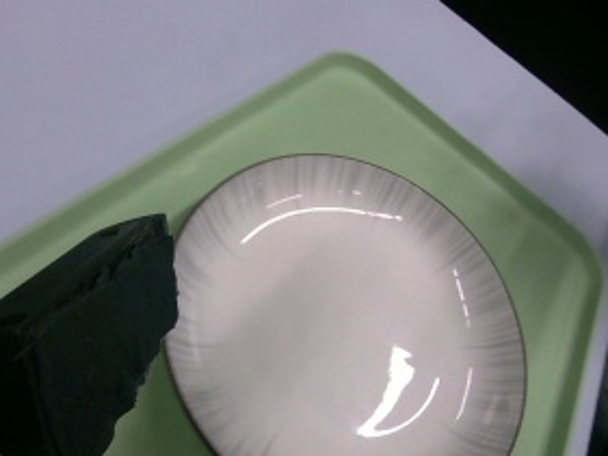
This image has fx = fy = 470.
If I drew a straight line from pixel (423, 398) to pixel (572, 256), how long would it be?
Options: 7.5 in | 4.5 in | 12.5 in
7.5 in
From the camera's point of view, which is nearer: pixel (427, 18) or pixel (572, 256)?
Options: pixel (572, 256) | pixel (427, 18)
pixel (572, 256)
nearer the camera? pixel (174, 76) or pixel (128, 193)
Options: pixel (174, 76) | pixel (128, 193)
pixel (128, 193)
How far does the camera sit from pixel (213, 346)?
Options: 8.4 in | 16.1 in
8.4 in
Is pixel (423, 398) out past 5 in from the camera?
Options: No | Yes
Yes
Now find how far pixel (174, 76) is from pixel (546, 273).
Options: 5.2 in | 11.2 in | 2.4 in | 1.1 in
11.2 in
